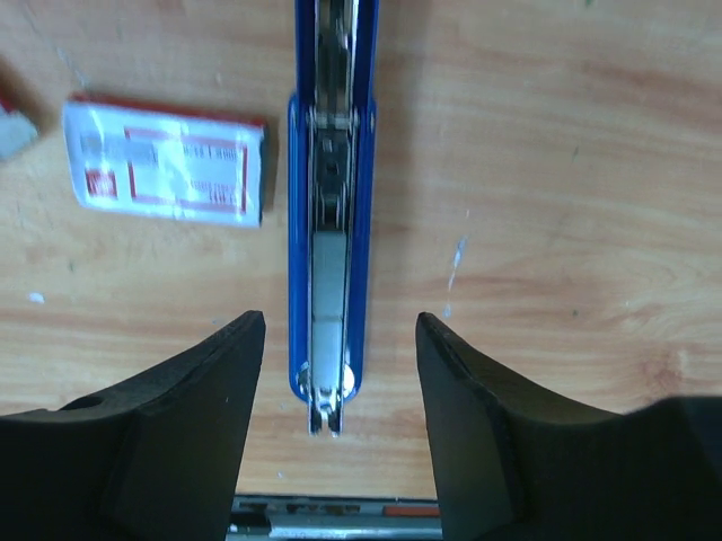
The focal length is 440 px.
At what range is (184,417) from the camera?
8.2cm

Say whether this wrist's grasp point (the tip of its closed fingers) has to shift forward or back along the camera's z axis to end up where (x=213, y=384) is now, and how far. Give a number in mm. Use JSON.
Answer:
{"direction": "back", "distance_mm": 50}

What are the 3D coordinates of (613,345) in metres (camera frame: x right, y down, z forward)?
(0.134, 0.041, 0.229)

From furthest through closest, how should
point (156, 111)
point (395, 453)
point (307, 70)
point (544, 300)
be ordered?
point (395, 453), point (544, 300), point (156, 111), point (307, 70)

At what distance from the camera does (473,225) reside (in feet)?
0.626

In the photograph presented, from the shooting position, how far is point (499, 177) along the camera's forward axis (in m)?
0.181

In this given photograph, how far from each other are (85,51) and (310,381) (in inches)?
5.95

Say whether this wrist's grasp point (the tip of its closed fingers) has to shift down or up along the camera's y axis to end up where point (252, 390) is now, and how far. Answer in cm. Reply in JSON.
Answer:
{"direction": "down", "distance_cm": 1.8}

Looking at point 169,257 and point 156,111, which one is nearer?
point 156,111

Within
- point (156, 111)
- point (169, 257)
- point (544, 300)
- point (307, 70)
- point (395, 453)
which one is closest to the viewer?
point (307, 70)

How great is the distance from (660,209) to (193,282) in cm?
21.0

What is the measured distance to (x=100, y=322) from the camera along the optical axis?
0.205 meters

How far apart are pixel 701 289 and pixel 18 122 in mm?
302

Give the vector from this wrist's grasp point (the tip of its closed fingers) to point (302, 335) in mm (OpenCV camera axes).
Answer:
(-18, 11, 51)

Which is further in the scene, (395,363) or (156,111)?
(395,363)

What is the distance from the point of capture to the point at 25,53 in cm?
15.0

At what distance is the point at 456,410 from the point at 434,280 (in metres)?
0.114

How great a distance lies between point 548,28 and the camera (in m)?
0.154

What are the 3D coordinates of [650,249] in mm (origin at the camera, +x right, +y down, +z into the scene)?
(136, -8, 201)

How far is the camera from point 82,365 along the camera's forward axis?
217 millimetres

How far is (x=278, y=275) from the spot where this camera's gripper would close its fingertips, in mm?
59

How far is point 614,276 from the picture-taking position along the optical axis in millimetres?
207

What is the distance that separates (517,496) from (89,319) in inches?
8.11

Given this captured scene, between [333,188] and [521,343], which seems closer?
[333,188]

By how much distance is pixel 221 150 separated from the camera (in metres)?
0.157

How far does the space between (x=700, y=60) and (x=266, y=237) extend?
180mm

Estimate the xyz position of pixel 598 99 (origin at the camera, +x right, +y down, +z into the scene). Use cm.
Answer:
(9.3, -6.5, 16.7)
